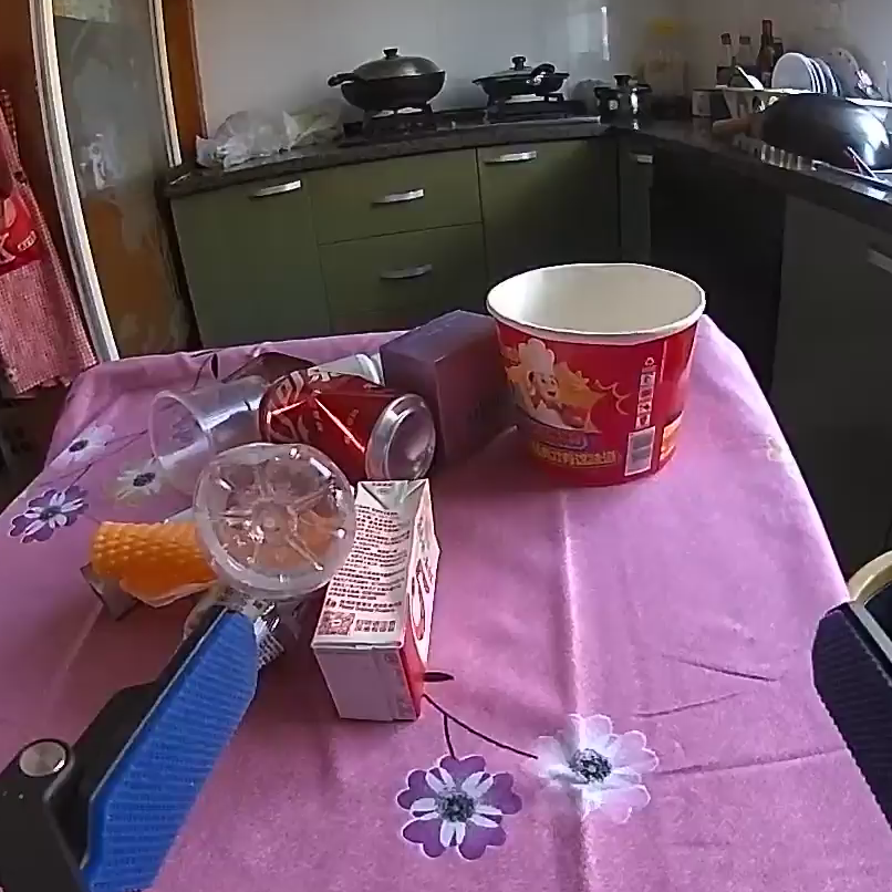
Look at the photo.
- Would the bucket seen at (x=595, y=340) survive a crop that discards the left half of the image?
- Yes.
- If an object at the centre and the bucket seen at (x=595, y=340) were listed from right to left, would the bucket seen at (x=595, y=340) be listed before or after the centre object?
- Before.
